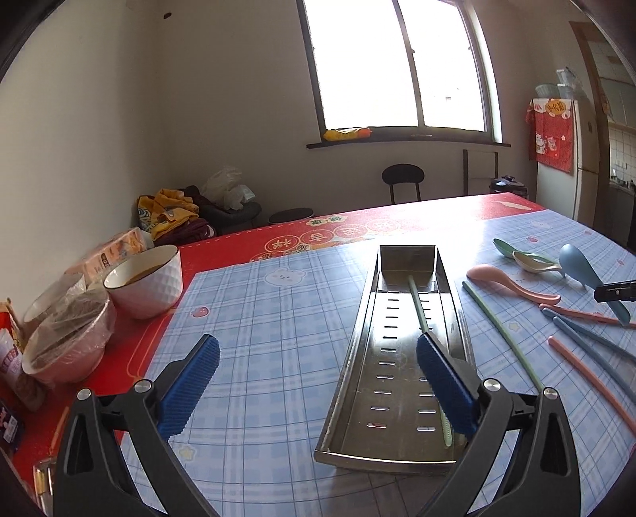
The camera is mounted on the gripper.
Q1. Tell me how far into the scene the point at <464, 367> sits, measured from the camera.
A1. 7.4 cm

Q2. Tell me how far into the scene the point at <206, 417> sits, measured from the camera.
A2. 16.6 cm

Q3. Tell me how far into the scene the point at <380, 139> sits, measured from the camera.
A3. 121.4 cm

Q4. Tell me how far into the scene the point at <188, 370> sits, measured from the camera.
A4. 7.7 cm

